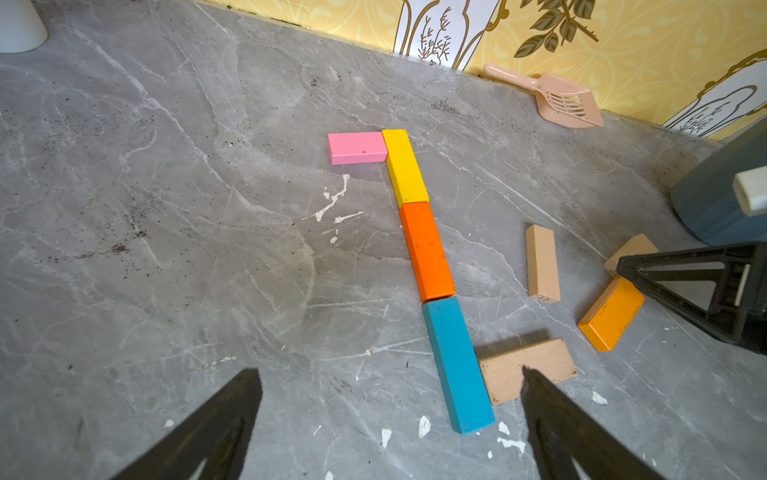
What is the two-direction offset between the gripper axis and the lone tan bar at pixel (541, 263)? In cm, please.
right 16 cm / down 6 cm
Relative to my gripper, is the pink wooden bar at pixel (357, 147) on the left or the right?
left
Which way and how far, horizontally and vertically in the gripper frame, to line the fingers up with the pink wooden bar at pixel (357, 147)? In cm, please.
left 3 cm / up 4 cm
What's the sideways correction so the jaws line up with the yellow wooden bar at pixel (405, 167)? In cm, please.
right 2 cm
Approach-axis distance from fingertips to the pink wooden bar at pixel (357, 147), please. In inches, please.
9 in
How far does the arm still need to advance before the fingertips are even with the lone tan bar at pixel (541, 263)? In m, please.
0.17 m
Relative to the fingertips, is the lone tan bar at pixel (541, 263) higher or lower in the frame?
higher
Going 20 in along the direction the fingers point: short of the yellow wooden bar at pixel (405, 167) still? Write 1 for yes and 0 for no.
0
